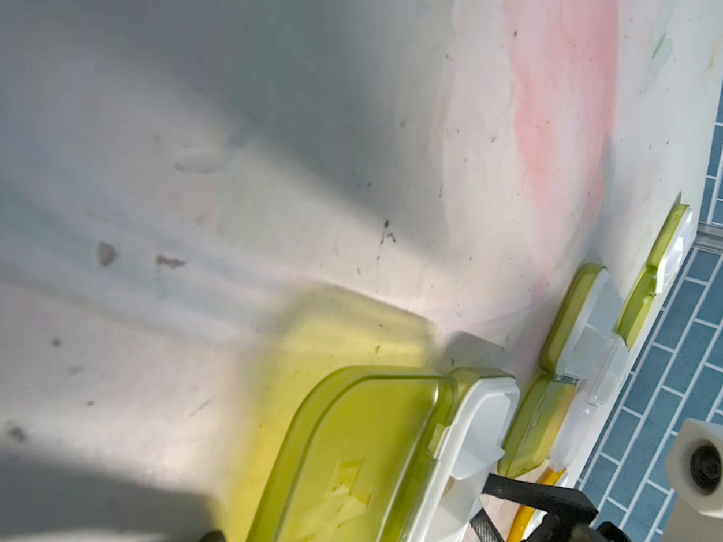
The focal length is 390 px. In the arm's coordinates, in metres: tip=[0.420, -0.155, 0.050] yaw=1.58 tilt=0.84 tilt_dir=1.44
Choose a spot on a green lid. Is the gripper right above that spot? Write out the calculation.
Green lid: at (356, 458)
Going straight down, the gripper lands at: (332, 469)
Error right in the image ≈ 0.009 m
Error up in the image ≈ -0.003 m
Image right, in the arm's axes = (cos(yaw), sin(yaw)) = (cos(1.58), sin(1.58)) = (-0.009, 1.000)
Image up, in the arm's axes = (-sin(yaw), cos(yaw)) = (-1.000, -0.009)
Move = error right × image right + error up × image up = 0.009 × (-0.009, 1.000) + (-0.003) × (-1.000, -0.009) = (0.003, 0.009) m
Target = tip + move = (0.420, -0.155) + (0.003, 0.009) = (0.423, -0.146) m
Length of the move = √(0.003² + 0.009²) = 0.009 m
Lined up (within 0.02 m)? 0.009 < 0.02, so yes
